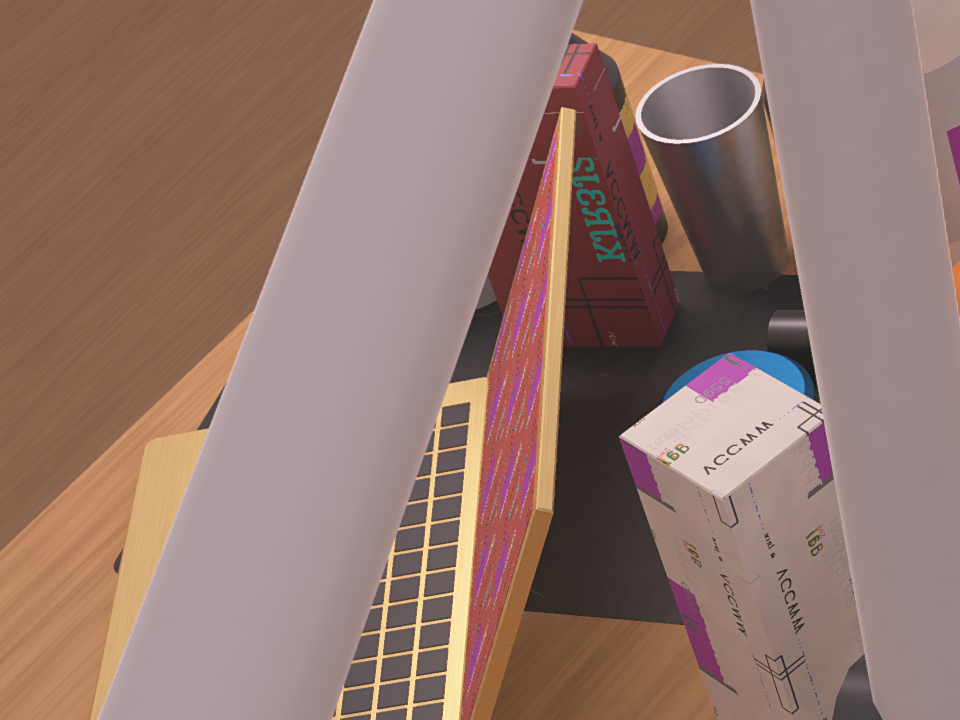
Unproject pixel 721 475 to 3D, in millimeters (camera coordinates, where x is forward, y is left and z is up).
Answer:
(1423, -104, -50)

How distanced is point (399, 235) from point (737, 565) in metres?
0.549

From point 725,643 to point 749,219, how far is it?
364 mm

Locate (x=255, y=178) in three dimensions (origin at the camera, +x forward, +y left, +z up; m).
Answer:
(3.351, 0.228, 0.184)

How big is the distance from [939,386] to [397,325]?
16.55 inches

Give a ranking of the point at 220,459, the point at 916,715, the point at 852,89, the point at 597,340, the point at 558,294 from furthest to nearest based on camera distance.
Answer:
the point at 597,340 → the point at 558,294 → the point at 916,715 → the point at 852,89 → the point at 220,459

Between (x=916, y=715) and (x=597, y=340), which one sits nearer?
(x=916, y=715)

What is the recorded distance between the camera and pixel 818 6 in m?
1.202

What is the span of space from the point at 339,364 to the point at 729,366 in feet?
1.942

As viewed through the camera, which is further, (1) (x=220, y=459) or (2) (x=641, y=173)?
(2) (x=641, y=173)

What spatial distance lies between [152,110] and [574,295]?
1.748 m

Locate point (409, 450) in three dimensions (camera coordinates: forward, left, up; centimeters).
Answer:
(91.2, 1.9, -2.5)

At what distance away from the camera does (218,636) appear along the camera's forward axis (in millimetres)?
867

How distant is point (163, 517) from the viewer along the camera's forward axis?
5.958ft

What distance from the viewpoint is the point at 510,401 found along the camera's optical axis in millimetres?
1673

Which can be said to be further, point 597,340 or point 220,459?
point 597,340

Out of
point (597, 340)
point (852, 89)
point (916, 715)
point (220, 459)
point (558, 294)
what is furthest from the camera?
point (597, 340)

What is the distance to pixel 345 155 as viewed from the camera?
0.939 metres

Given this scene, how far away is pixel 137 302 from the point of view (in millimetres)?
3245

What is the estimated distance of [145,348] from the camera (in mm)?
3183

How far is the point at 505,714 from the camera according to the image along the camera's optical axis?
5.384 feet

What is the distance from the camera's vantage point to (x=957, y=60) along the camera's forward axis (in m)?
1.694

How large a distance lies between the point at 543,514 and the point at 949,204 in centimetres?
37.4
